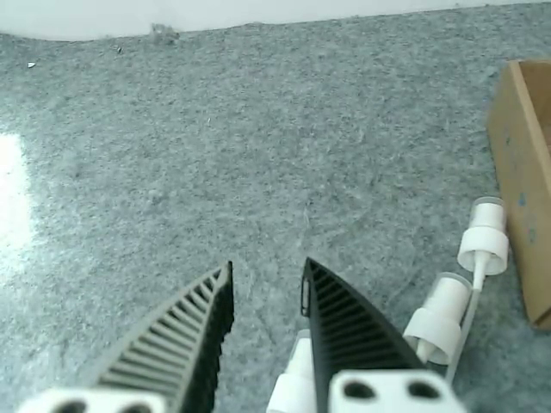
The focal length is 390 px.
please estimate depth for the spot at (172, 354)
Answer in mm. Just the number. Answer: 87
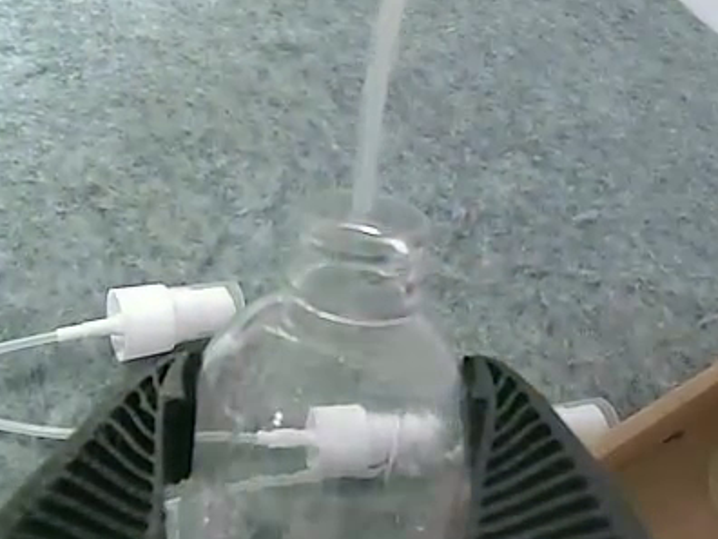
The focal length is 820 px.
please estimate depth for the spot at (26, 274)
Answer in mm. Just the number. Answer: 271
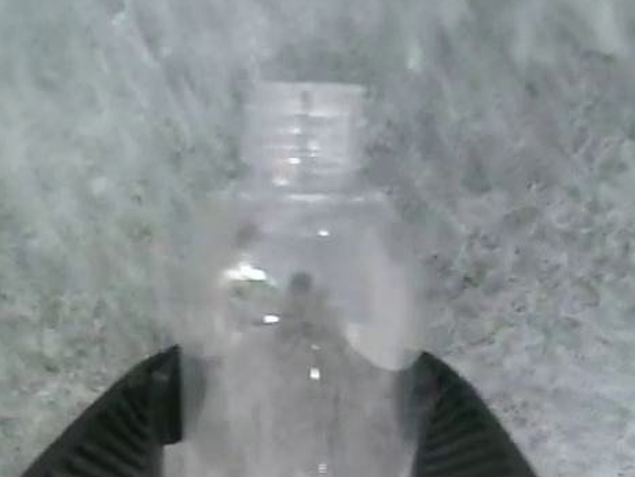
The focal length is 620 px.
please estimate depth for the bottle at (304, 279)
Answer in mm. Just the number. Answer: 117
